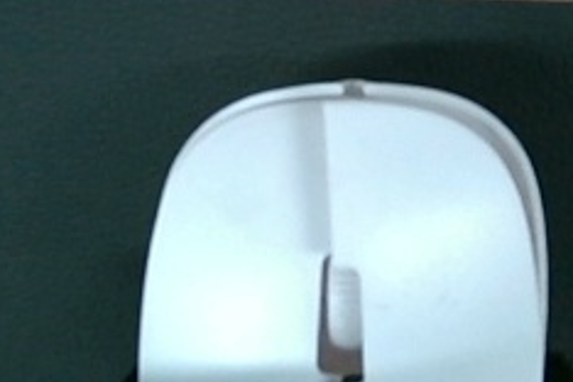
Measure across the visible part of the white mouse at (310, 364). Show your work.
True size ≈ 5.9 cm
Edge pixels: (140, 364), (542, 364)
Size in pixels = 542 - 140 = 402 px
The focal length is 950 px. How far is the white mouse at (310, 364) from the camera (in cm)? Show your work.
Distance = focal length × true size / size in pixels = 950 × 5.9 / 402 = 13.9 cm
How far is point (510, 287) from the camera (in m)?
0.14
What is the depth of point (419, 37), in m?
0.17
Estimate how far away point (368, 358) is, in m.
0.14
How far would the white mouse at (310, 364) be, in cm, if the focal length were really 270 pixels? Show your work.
Distance = focal length × true size / size in pixels = 270 × 5.9 / 402 = 4.0 cm
